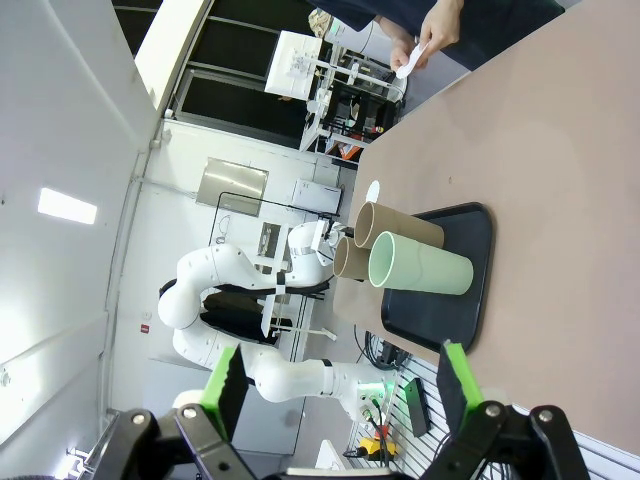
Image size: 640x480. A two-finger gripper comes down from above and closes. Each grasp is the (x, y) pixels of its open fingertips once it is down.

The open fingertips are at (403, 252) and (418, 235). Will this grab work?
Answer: Yes

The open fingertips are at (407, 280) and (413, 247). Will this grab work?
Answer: No

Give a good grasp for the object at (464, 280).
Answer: [[396, 291], [407, 233]]

